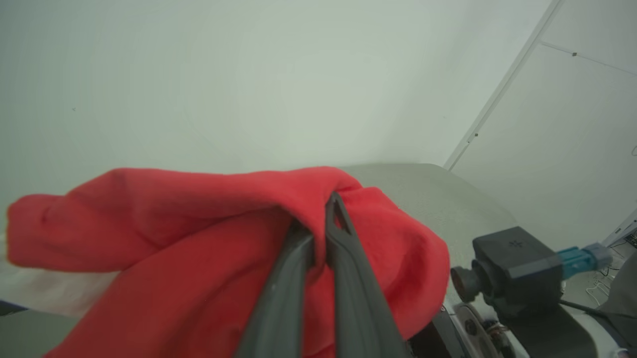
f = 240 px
[INFO] estimated depth of the spot at (436,27): 75 centimeters.
[INFO] measured distance the spot at (203,155) to the spot at (368,172): 57 centimeters.
[INFO] the spot at (381,68) to the spot at (345,84) dist: 14 centimeters.
[INFO] measured depth of the spot at (368,172): 90 centimeters.
[INFO] the spot at (345,84) depth value: 67 centimeters.
[INFO] far object the spot at (370,62) vs the spot at (236,149): The spot at (370,62).
[INFO] the spot at (381,68) camera range: 72 centimeters.
[INFO] depth to the spot at (203,155): 53 centimeters.
